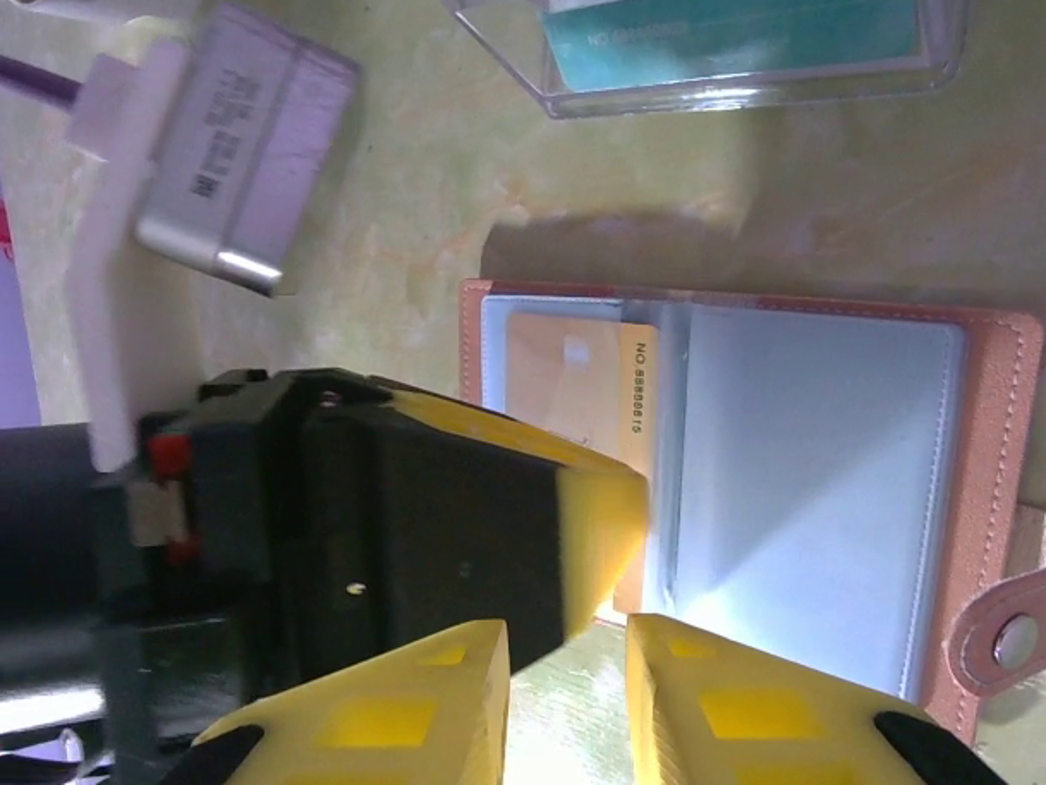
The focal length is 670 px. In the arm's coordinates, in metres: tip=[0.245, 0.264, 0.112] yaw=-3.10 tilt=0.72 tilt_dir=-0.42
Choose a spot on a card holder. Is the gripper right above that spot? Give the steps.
Card holder: at (808, 473)
Where the gripper would land: (787, 496)
Gap right in the image: about 0.005 m
Gap up in the image: about 0.006 m
Image right, in the arm's axes = (cos(yaw), sin(yaw)) = (cos(-3.10), sin(-3.10)) = (-0.999, -0.042)
Image up, in the arm's axes = (-sin(yaw), cos(yaw)) = (0.042, -0.999)
Move = gap right * image right + gap up * image up = 0.005 * (-0.999, -0.042) + 0.006 * (0.042, -0.999) = (-0.005, -0.006) m
Target = tip + move = (0.245, 0.264) + (-0.005, -0.006) = (0.240, 0.258) m
Length of the move = sqrt((-0.005)^2 + (-0.006)^2) = 0.008 m
Lined up (within 0.02 m)? 0.008 < 0.02, so yes
